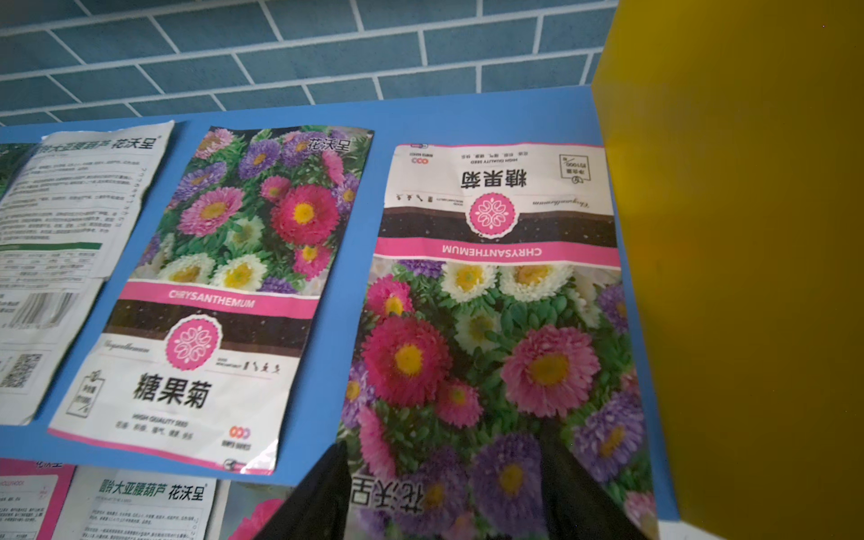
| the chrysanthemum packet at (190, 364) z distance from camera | 13.9 centimeters |
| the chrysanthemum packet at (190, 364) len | 17.3 centimeters |
